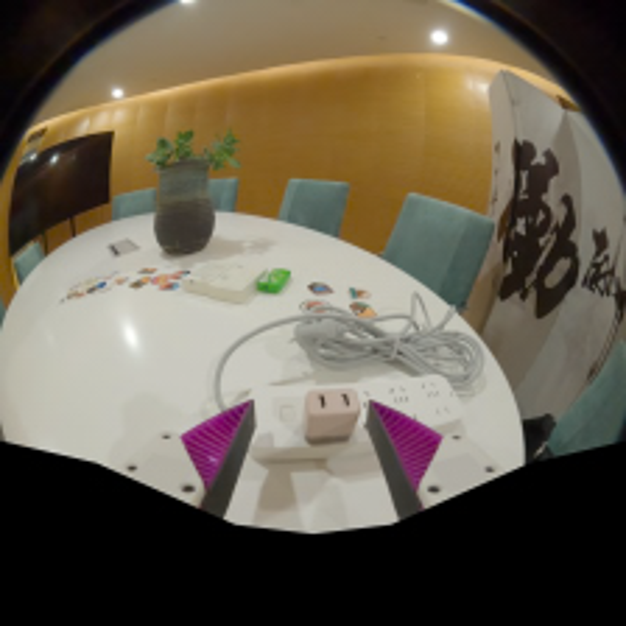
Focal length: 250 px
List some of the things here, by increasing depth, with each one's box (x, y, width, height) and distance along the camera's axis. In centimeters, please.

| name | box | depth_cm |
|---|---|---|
| pink charger | [305, 388, 56, 56] | 16.8 |
| white power strip | [249, 374, 215, 87] | 23.1 |
| gray coiled cable | [212, 293, 271, 118] | 27.0 |
| white power strip | [182, 260, 83, 45] | 44.5 |
| colorful sticker | [349, 302, 28, 17] | 45.4 |
| green packet | [257, 268, 34, 25] | 47.7 |
| green plant | [145, 129, 95, 41] | 54.7 |
| dark ceramic vase | [154, 159, 61, 95] | 56.8 |
| teal chair | [383, 193, 112, 117] | 86.6 |
| teal chair | [279, 179, 70, 59] | 138.9 |
| teal chair | [112, 187, 44, 34] | 157.0 |
| teal chair | [207, 179, 31, 33] | 160.4 |

